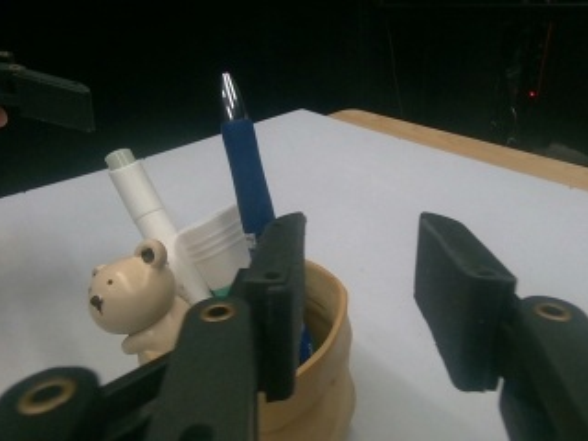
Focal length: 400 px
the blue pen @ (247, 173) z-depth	14 cm
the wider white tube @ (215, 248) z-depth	15 cm
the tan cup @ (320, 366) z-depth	12 cm
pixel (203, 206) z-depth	38 cm
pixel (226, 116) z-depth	13 cm
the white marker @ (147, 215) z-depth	15 cm
